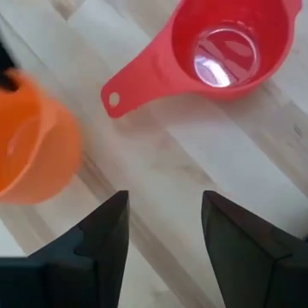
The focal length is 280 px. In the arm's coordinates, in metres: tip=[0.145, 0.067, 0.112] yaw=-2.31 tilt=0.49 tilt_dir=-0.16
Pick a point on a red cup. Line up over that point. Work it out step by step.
Red cup: at (227, 51)
Spot straight below the gripper: (196, 186)
Error right in the image ≈ 0.025 m
Error up in the image ≈ 0.108 m
Image right, in the arm's axes = (cos(yaw), sin(yaw)) = (cos(-2.31), sin(-2.31)) = (-0.674, -0.739)
Image up, in the arm's axes = (-sin(yaw), cos(yaw)) = (0.739, -0.674)
Move = error right · image right + error up · image up = 0.025 · (-0.674, -0.739) + 0.108 · (0.739, -0.674) = (0.063, -0.091) m
New position = tip + move = (0.145, 0.067) + (0.063, -0.091) = (0.208, -0.024) m
Distance to move = √(0.063² + (-0.091)²) = 0.111 m
Lined up before moving (within 0.02 m)? 0.111 ≥ 0.02, so no
